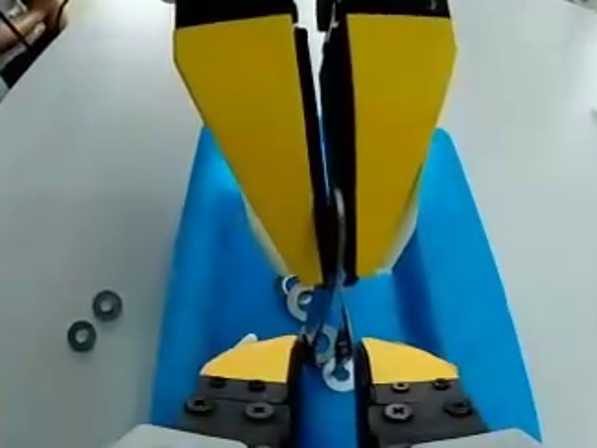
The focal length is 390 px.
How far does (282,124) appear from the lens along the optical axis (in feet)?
0.202

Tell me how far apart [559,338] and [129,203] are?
252 mm

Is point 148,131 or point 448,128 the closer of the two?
point 148,131

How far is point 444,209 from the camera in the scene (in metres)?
0.179

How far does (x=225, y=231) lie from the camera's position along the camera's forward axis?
20.1cm

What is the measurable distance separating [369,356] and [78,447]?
13.4 cm

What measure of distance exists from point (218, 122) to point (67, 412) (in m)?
0.158

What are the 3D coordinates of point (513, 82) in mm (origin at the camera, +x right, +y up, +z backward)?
(215, 137, -328)

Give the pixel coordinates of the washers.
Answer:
(306, 299)

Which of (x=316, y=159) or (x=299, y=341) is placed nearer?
(x=316, y=159)

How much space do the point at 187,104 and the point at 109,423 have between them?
0.696ft

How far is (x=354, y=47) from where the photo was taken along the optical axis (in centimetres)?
6.1

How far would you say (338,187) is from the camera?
70mm

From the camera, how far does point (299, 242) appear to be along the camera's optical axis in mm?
67

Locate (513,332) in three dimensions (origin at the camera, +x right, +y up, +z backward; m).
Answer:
(0.075, -0.042, -0.121)

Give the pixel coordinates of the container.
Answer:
[478, 323]

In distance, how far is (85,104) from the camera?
0.255m

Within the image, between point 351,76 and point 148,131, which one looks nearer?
point 351,76

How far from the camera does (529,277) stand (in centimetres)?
19.8
